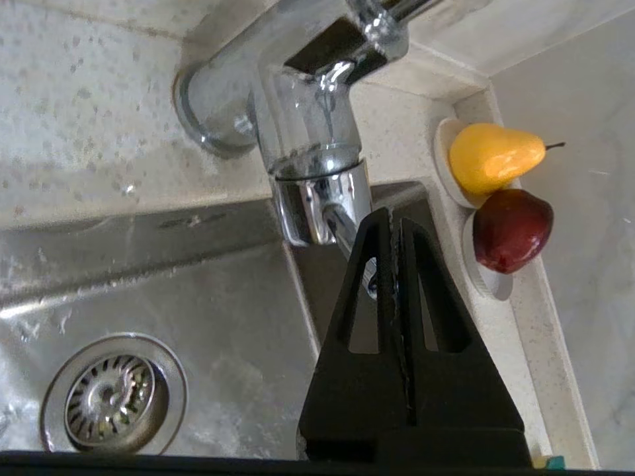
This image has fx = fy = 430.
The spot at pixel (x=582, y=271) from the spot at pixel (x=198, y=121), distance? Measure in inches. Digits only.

17.5

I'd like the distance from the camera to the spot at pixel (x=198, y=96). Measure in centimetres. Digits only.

22.7

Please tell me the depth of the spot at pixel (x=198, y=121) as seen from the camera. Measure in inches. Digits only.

9.1

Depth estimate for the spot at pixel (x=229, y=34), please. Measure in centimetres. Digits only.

24.6

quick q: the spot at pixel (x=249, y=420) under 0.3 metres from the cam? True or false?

False.

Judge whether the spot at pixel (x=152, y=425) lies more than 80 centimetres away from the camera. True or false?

False.

